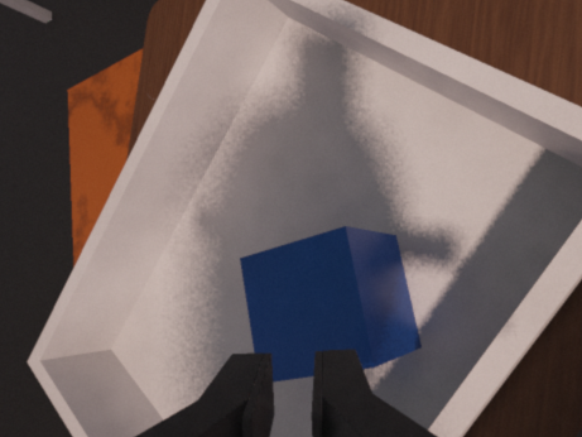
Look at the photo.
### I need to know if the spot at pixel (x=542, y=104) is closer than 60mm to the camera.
no

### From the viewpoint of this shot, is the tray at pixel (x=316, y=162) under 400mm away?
yes

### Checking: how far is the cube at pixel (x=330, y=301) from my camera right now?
160mm

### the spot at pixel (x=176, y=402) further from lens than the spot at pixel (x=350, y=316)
yes

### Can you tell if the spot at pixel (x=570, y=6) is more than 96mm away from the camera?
yes

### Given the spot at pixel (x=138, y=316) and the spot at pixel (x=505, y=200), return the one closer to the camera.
the spot at pixel (x=505, y=200)

